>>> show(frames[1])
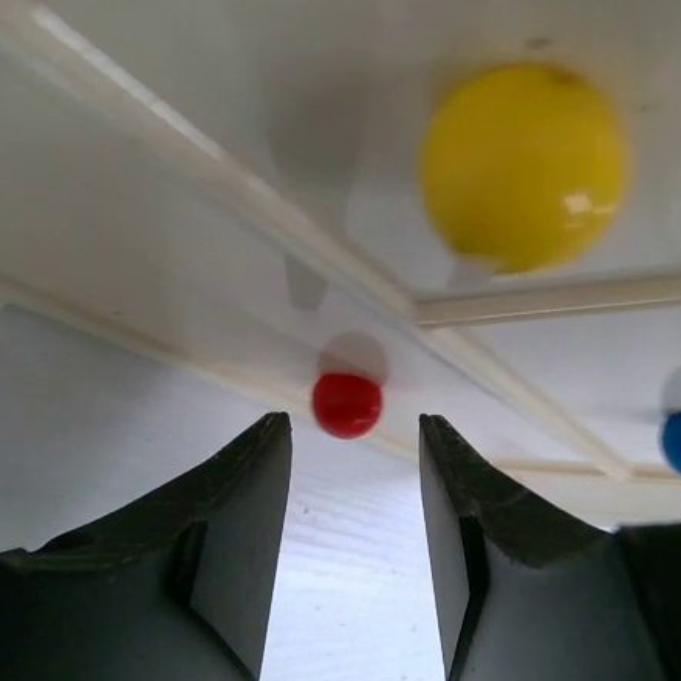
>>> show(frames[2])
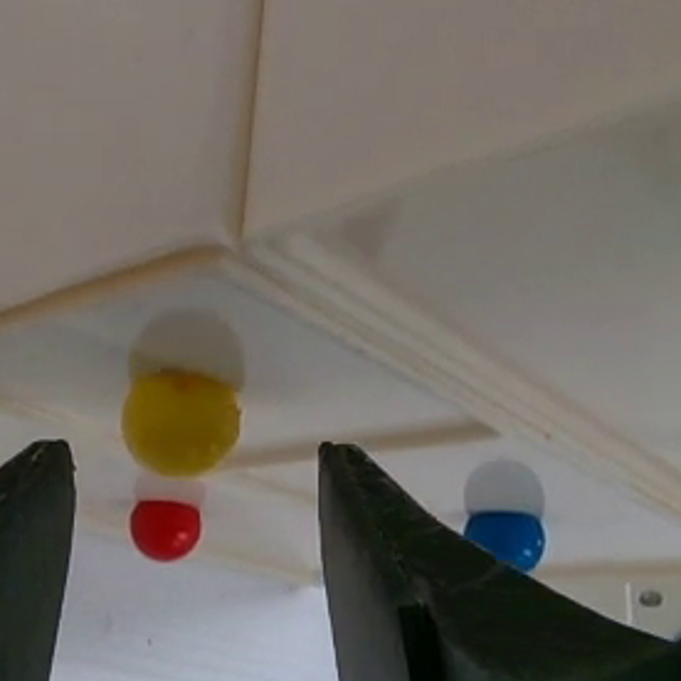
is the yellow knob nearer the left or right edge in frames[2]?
left
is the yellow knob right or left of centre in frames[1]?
right
